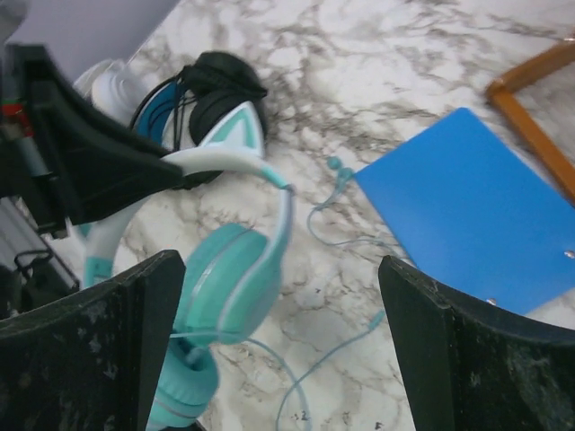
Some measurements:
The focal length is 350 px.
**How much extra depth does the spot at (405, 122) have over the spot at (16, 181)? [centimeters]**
25.5

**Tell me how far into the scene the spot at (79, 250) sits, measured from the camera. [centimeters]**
54.0

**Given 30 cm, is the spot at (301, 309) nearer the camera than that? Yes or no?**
No

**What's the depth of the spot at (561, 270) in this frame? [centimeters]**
33.8

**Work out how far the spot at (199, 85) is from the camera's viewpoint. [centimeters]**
45.5

